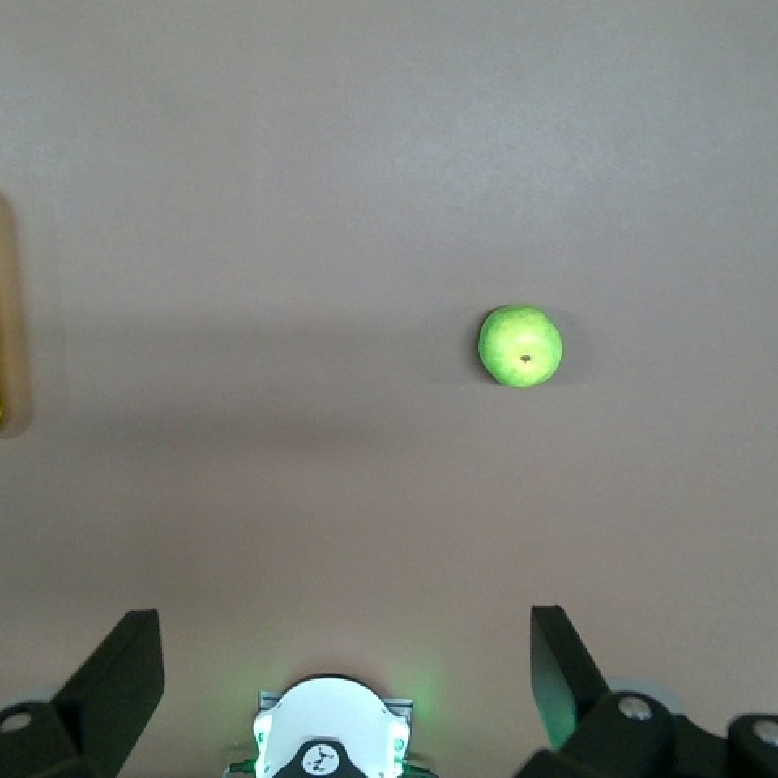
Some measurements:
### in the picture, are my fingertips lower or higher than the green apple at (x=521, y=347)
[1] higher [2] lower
2

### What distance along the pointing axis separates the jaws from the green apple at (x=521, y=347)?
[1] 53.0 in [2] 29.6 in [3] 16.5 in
3

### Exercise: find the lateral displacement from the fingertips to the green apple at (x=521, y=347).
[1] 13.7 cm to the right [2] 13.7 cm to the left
1

